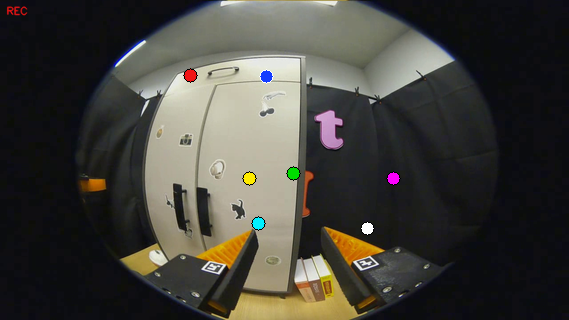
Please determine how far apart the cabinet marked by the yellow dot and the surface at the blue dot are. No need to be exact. ~33 centimetres
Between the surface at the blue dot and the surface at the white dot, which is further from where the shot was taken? The surface at the white dot
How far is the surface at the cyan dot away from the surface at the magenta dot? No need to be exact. ~80 centimetres
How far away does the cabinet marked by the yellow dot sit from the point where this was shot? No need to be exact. ~31 centimetres
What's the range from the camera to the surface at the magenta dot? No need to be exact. ~66 centimetres
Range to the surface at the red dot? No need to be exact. ~35 centimetres
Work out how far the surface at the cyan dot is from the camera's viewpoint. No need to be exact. ~30 centimetres
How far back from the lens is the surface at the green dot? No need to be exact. ~31 centimetres
